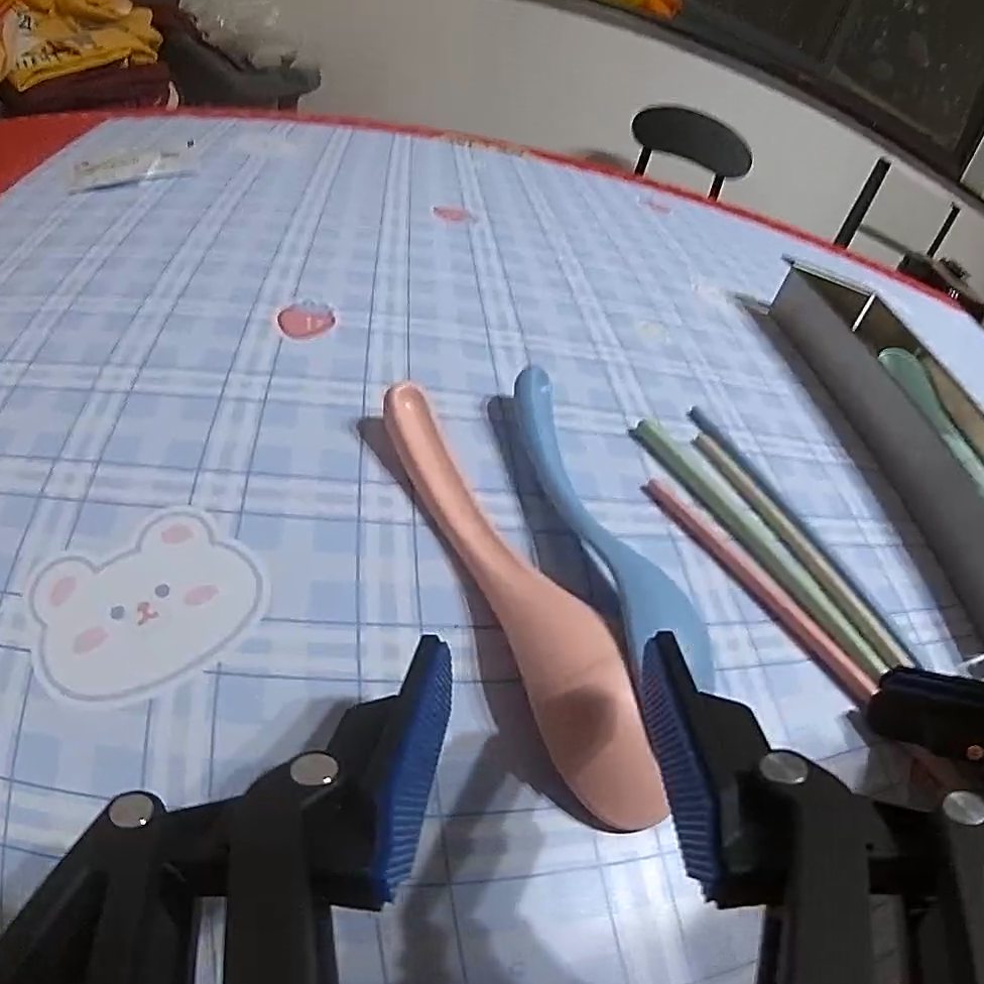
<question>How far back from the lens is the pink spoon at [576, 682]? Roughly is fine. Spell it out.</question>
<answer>fourteen centimetres</answer>
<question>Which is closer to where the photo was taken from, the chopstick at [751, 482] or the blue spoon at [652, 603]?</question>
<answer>the blue spoon</answer>
